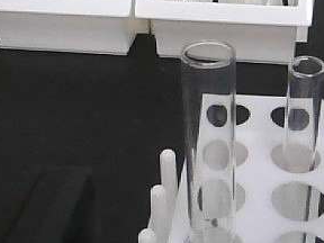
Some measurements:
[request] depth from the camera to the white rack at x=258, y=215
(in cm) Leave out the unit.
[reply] 23.2
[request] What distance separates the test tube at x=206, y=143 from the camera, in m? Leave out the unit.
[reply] 0.193
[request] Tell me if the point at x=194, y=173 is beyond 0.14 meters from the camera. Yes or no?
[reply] yes
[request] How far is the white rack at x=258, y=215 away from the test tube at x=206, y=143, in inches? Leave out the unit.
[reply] 2.2
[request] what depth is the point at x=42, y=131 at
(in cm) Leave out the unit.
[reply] 45.3
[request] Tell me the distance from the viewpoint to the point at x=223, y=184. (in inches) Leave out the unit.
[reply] 8.0
